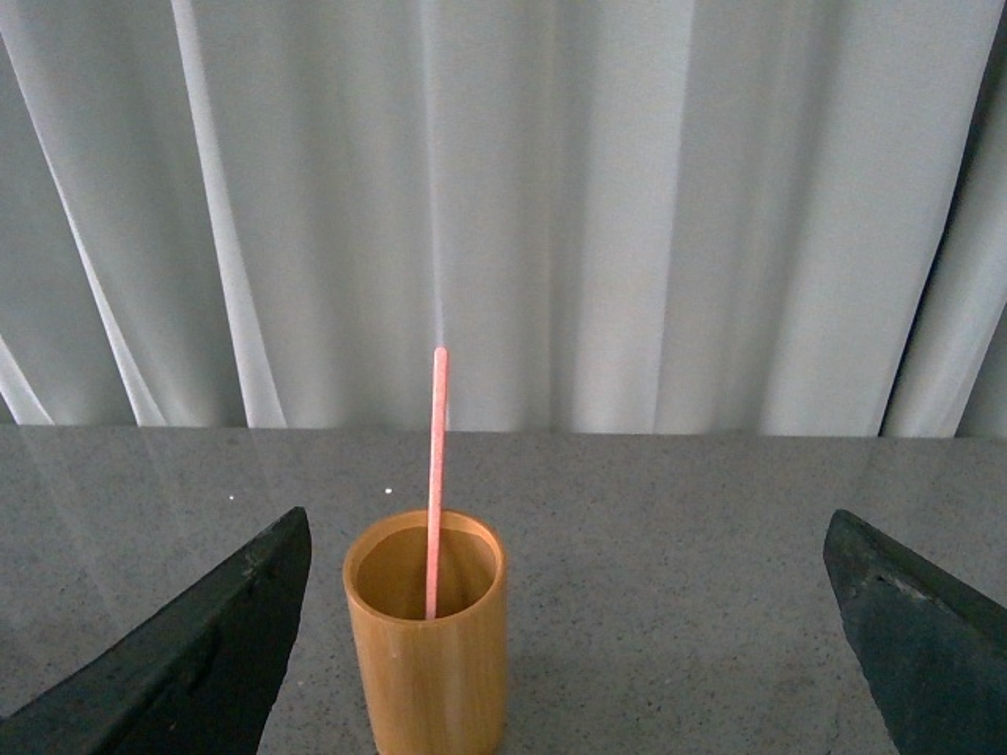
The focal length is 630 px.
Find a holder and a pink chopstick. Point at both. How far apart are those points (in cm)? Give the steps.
Holder: at (430, 639), depth ≈ 28.4 cm
Pink chopstick: at (436, 472), depth ≈ 33.8 cm
Difference across the image ≈ 6.9 cm
Depth difference = 33.8 − 28.4 = 5.4 cm
Straight-line distance = √(difference across the image² + depth difference²) = √(6.9² + 5.4²) = 8.8 cm
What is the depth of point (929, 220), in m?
0.528
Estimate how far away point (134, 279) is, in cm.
57.0
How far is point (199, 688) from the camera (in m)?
0.070
